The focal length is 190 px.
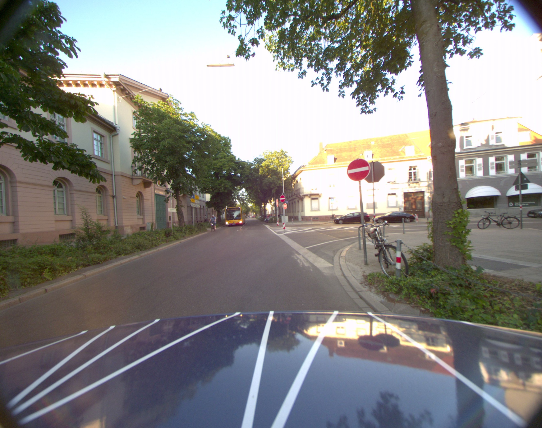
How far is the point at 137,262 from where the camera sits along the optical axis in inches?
309

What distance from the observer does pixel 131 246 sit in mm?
9072

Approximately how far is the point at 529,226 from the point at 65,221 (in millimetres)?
31637

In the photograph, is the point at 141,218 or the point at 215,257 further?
the point at 141,218

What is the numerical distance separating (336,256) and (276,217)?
1031 inches

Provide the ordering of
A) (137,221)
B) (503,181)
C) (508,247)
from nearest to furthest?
(508,247) → (137,221) → (503,181)

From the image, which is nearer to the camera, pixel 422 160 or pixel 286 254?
pixel 286 254

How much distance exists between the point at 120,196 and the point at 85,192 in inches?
115

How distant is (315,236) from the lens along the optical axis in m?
12.9

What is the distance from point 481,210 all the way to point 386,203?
10.6 meters

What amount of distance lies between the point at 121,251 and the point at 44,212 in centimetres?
722

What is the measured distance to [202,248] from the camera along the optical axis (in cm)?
1046

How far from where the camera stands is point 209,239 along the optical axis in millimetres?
14373

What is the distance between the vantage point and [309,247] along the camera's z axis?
8.79m

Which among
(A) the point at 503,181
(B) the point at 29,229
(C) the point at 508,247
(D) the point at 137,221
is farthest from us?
(A) the point at 503,181

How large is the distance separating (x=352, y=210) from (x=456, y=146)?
27.1 metres

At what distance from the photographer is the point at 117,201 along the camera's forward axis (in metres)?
16.3

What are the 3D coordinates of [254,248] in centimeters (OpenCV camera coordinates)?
(-85, 158, 934)

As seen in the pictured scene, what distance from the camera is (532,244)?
21.1ft

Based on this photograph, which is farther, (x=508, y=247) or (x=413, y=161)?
(x=413, y=161)

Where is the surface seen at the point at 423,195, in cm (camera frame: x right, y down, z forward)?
(2088, -290, 2622)

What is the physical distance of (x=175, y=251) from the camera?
32.3 ft

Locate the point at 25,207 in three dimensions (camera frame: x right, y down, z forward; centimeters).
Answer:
(-1291, -44, 996)
